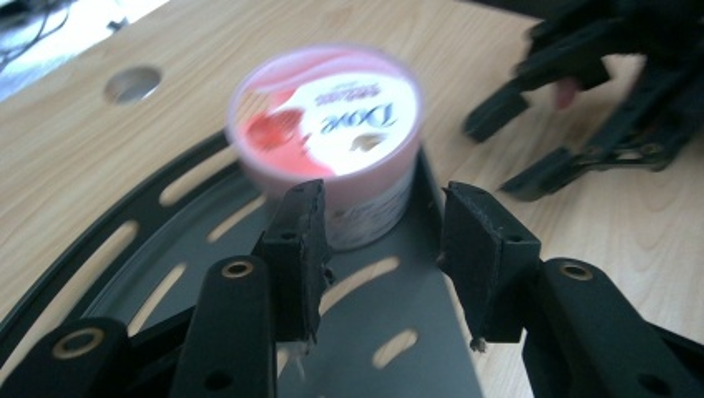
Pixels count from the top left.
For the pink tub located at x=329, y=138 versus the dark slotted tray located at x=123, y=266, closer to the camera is the pink tub.
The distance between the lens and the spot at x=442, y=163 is 24.3cm.
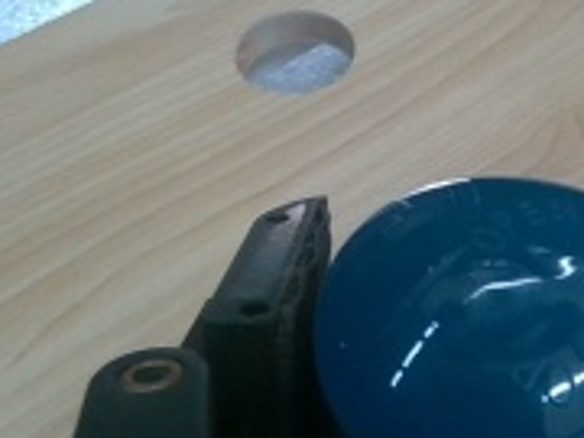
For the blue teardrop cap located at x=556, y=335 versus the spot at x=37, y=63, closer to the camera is the blue teardrop cap located at x=556, y=335.
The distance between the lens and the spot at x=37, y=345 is 23.7cm.
